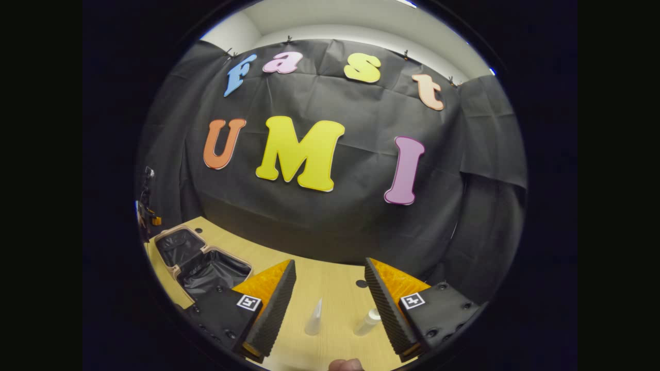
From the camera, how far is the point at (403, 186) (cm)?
The depth is 67.8 cm.

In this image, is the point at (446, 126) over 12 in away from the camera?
yep

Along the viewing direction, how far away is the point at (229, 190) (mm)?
The point at (229, 190) sits about 765 mm away.

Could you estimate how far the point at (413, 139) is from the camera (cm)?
It's roughly 64.2 cm from the lens.

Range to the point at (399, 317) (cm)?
About 6.0 cm from the camera.

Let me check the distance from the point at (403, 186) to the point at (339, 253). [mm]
About 458 mm, straight-line.

